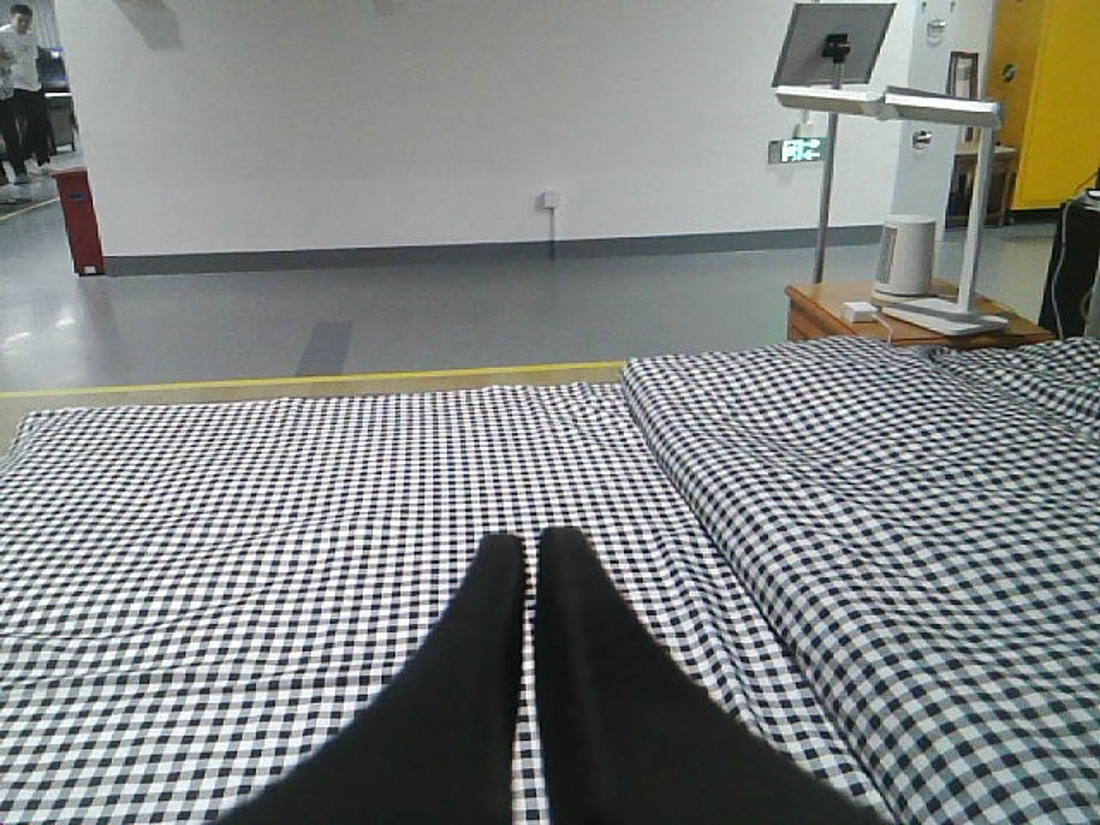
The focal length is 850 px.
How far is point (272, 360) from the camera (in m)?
3.195
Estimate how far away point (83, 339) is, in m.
3.518
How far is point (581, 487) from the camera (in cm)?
114.5
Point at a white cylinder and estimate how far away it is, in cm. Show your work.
Location: (906, 253)
Edges: (901, 296), (911, 215)
Size in pixels = √((911 - 901)² + (296 - 215)²) = 82 px
Real size ≈ 18.2 cm
Distance from the camera = focal length · real size / size in pixels = 850 · 18.2 / 82 = 188.7 cm
